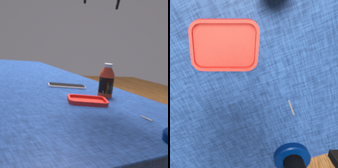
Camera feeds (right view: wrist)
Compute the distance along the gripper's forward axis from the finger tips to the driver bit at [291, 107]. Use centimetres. 30.1 cm.
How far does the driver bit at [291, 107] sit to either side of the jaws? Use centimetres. Right by 14.6 cm.
